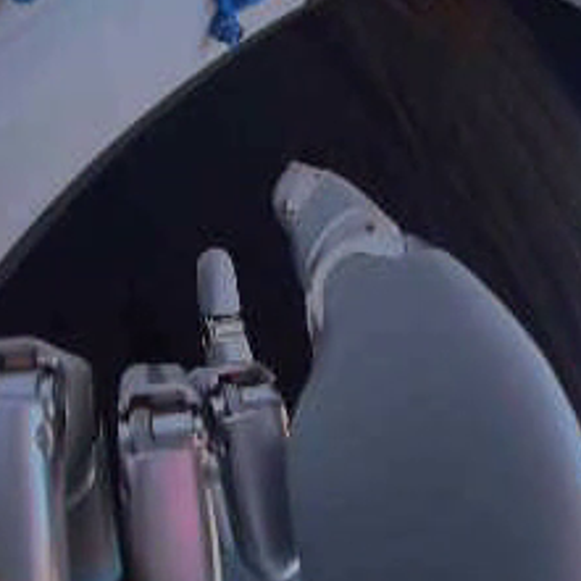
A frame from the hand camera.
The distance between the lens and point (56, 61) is 5.5 inches.
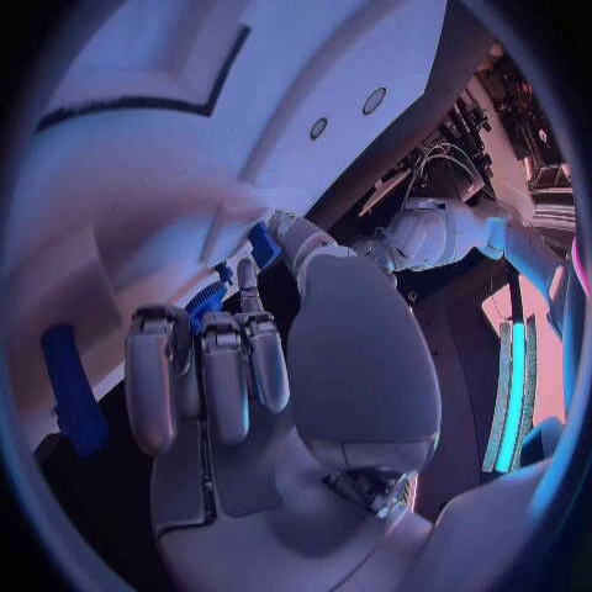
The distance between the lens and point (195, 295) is 6.5 inches.
